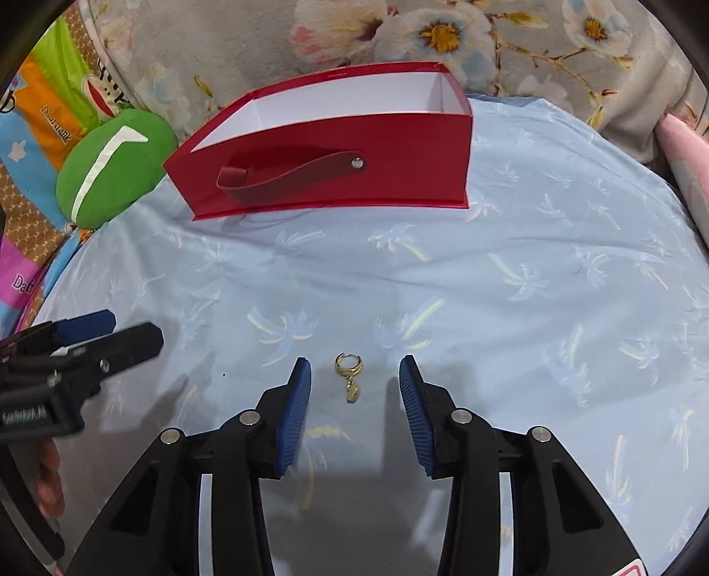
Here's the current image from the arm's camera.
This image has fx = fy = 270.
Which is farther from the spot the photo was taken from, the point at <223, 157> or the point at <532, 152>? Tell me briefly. That would be the point at <532, 152>.
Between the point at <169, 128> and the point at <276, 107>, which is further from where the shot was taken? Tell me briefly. I think the point at <169, 128>.
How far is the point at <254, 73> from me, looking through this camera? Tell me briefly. The depth is 375 mm.
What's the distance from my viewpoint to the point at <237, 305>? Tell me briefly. Roughly 190 mm.
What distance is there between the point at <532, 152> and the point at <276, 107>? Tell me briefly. Straight line: 414 mm.
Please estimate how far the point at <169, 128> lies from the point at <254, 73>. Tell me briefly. 288 mm or so.
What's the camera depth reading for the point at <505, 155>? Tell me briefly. I'd estimate 291 mm.
